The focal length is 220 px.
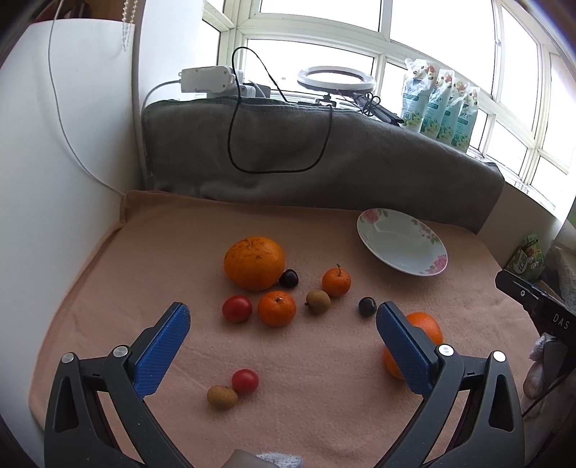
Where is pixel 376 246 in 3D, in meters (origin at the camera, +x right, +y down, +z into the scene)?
(0.151, 0.012, 0.343)

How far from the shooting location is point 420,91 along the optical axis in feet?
1.288

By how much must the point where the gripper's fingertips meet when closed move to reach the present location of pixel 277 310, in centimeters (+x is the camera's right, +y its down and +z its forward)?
(-0.7, 3.9, 8.9)

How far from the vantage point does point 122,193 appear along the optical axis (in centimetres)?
32.0

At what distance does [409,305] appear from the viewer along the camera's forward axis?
26.4cm

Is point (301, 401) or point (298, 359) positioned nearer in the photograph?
point (301, 401)

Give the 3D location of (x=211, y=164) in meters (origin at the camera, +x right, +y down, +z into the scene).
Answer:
(-0.129, -0.133, 0.365)

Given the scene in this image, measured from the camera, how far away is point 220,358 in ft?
0.634

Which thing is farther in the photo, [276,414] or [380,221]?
[380,221]

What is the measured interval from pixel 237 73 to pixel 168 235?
0.965 ft

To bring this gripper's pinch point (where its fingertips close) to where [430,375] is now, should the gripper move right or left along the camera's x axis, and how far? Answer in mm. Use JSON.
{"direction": "right", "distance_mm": 52}

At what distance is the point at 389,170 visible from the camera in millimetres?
350

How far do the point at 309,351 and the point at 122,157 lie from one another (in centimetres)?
42.5

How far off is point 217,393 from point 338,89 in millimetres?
659

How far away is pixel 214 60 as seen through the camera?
0.718m

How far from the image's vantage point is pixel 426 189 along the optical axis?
37.8 centimetres

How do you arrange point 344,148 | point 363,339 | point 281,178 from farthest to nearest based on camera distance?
point 281,178
point 344,148
point 363,339

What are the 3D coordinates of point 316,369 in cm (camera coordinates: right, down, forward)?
(3.3, 13.1, 19.2)

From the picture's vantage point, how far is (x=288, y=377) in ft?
0.605

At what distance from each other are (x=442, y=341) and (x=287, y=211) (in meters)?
0.322

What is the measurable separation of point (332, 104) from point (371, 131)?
40.1 centimetres

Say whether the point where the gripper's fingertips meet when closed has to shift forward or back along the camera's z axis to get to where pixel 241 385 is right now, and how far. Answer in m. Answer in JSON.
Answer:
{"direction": "forward", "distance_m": 0.031}

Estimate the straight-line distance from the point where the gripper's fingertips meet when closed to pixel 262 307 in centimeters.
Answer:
10.3

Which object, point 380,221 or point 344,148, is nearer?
point 344,148

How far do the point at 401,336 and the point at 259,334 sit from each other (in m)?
0.174

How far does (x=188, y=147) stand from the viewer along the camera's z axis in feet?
1.129

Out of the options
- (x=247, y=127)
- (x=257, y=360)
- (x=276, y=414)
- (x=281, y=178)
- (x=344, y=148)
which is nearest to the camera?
(x=276, y=414)
